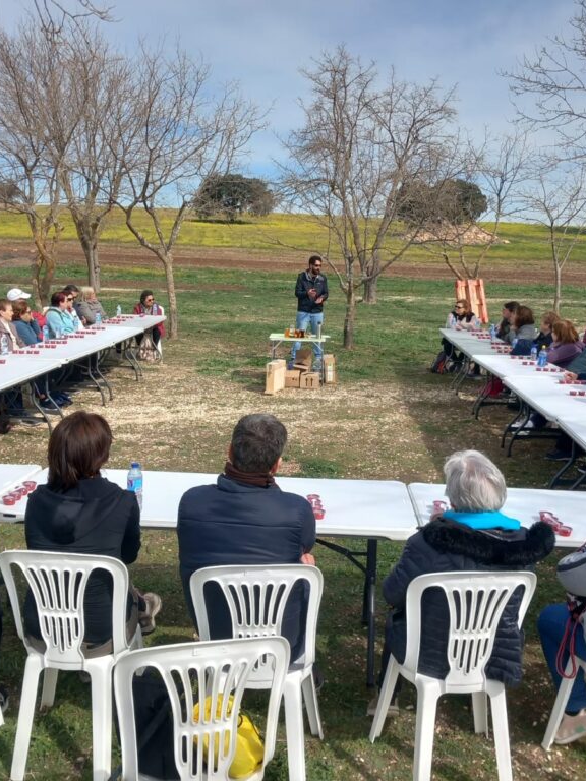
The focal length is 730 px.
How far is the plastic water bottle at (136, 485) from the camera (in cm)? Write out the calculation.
Endpoints: (139, 463), (139, 508)
True span ≈ 21.5 cm
Span in pixels = 508 - 463 = 45 px
Distance = focal length · true span / span in pixels = 730 · 21.5 / 45 = 348.8 cm
